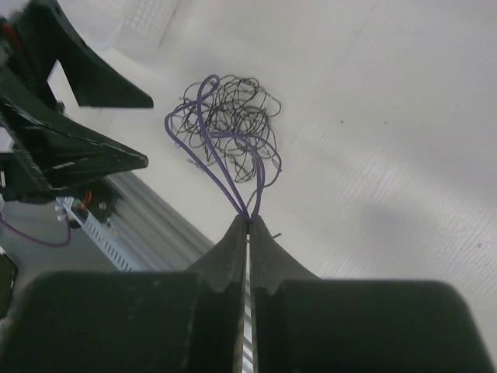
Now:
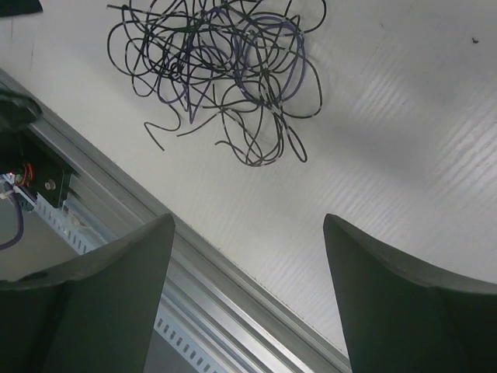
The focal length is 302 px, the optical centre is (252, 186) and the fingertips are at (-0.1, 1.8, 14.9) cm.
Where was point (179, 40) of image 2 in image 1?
[206, 114]
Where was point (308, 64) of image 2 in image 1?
[270, 130]
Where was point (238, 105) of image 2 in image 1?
[233, 151]
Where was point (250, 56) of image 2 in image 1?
[241, 126]
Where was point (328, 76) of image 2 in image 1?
[279, 137]
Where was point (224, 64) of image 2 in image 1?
[227, 130]
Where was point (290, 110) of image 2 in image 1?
[260, 154]
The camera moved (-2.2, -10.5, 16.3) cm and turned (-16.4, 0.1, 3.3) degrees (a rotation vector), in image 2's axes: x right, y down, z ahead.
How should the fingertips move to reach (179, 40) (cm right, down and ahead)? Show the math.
Match in image 1: (206, 114)
Lens distortion: small, but the point shifts too little to triangulate reliably
Depth ≈ 25.3 cm
Right of the camera = (x − centre x) × depth / focal length = (179 − 252) × 25.3 / 302 = -6.1 cm
Down from the camera = (y − centre y) × depth / focal length = (40 − 186) × 25.3 / 302 = -12.2 cm
From the fingertips = (right, down, depth) − fingertips = (-6.1, -12.2, 25.3) − (-0.1, 1.8, 14.9) = (-6.0, -14.0, 10.4) cm
Between the fingers? no
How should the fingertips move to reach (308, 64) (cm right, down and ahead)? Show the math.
Match in image 1: (270, 130)
Lens distortion: small
Without the rotation = (270, 130) rotated by (16.4, -0.1, -3.3) degrees = (265, 32)
Shift in x = 265 − 308 = -43 px
Pixels from centre = 265 − 252 = 13 px
Depth = (focal length × move right − pixels from centre × move ahead) / shift = (302 × (-2.2) − 13 × 16.3) / (-43) = (-664.4 − 211.9) / (-43) = -876.3 / (-43) = 20.4 cm
Right of the camera = (x − centre x) × depth / focal length = (308 − 252) × 20.4 / 302 = 3.8 cm
Down from the camera = (y − centre y) × depth / focal length = (64 − 186) × 20.4 / 302 = -8.2 cm
From the fingertips = (right, down, depth) − fingertips = (3.8, -8.2, 20.4) − (-0.1, 1.8, 14.9) = (3.9, -10.0, 5.5) cm
Between the fingers? no
